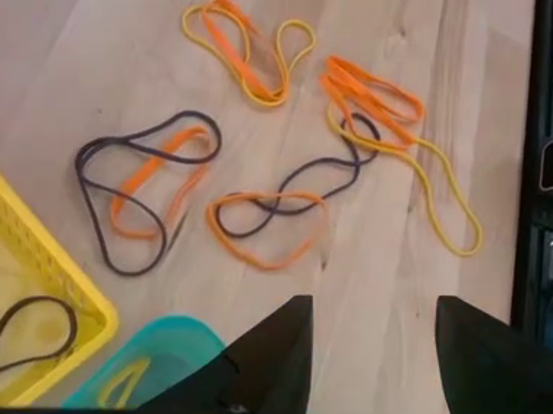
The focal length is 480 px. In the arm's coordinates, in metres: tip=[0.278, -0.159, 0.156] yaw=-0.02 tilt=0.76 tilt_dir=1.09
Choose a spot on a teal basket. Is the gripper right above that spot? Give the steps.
Teal basket: at (174, 345)
Spot straight below the gripper: (217, 359)
Gap right in the image ≈ -0.025 m
Gap up in the image ≈ 0.003 m
Image right, in the arm's axes = (cos(yaw), sin(yaw)) = (cos(-0.02), sin(-0.02)) = (1.000, -0.020)
Image up, in the arm's axes = (-sin(yaw), cos(yaw)) = (0.020, 1.000)
Move = gap right × image right + gap up × image up = -0.025 × (1.000, -0.020) + 0.003 × (0.020, 1.000) = (-0.025, 0.004) m
Target = tip + move = (0.278, -0.159) + (-0.025, 0.004) = (0.253, -0.155) m
Length of the move = √((-0.025)² + 0.004²) = 0.025 m
Lined up (within 0.02 m)? 0.025 ≥ 0.02, so no
